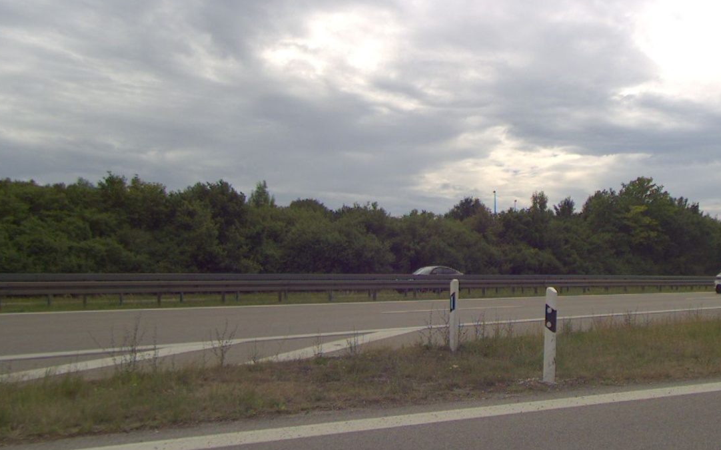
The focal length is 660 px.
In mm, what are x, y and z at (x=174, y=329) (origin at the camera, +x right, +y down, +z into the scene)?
(-3314, 1825, 12058)

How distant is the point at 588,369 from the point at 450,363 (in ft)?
5.63

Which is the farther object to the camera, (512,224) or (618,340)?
(512,224)

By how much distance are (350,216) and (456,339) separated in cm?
4893

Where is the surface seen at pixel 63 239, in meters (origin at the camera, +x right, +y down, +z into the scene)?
(-15.31, 0.78, 35.38)

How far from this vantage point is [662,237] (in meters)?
75.2

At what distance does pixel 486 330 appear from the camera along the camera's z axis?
1162 centimetres

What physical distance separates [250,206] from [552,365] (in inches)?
1632

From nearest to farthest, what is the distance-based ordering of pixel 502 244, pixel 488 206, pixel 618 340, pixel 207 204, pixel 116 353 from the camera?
pixel 116 353 → pixel 618 340 → pixel 207 204 → pixel 502 244 → pixel 488 206

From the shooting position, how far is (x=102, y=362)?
819 cm

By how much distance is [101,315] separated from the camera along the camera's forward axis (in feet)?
47.8

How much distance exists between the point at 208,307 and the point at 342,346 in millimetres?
8701

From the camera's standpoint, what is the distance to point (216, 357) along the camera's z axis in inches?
314

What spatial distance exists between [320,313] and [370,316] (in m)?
1.41

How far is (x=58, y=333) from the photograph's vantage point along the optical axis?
11.0 m

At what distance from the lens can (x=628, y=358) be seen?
9.20 meters

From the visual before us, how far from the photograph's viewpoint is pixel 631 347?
10.1m

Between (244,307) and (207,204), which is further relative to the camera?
(207,204)

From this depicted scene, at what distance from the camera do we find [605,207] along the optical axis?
74456 mm

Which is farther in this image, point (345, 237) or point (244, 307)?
point (345, 237)

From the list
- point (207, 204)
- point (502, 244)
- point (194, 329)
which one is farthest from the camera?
point (502, 244)

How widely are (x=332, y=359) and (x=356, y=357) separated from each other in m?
0.31

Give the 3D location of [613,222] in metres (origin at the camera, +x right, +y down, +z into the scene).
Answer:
(28.68, -0.27, 72.50)
